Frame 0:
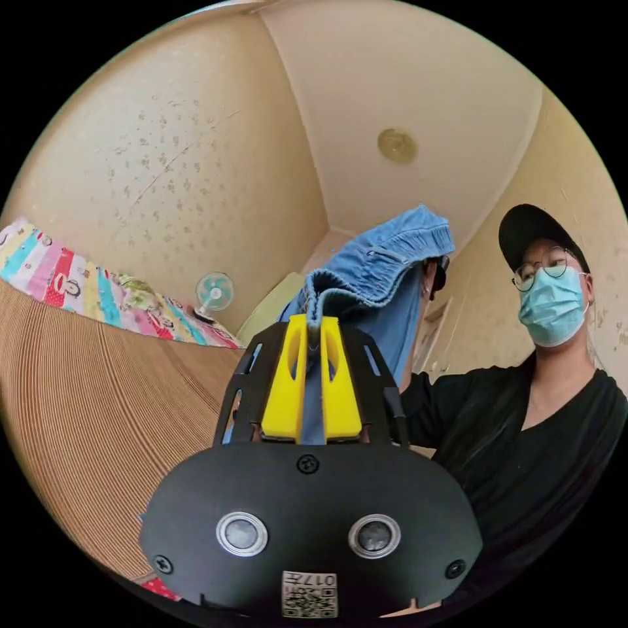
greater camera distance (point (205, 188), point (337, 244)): Point (337, 244).
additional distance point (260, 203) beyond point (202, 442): 1.22m.
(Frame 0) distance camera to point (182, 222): 1.08m.
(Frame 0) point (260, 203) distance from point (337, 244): 1.49m.
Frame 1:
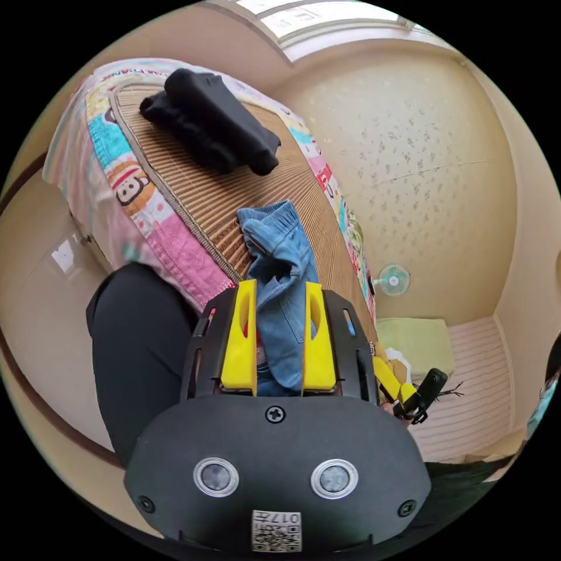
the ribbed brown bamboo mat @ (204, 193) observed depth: 0.21m.
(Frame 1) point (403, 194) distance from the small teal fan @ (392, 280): 0.83m.
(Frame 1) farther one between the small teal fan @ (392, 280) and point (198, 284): The small teal fan @ (392, 280).
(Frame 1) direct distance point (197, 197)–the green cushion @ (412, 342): 2.54m.
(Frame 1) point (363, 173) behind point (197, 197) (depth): 0.90m.
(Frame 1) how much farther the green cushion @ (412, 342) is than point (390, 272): 0.30m.
